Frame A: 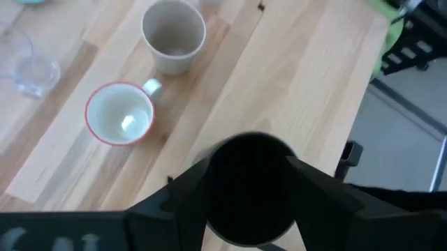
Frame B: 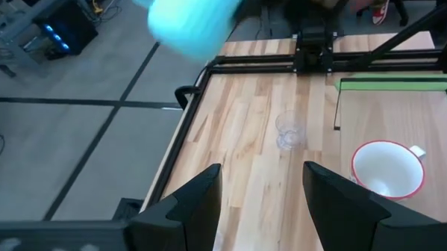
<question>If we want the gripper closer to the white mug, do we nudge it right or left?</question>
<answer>right</answer>
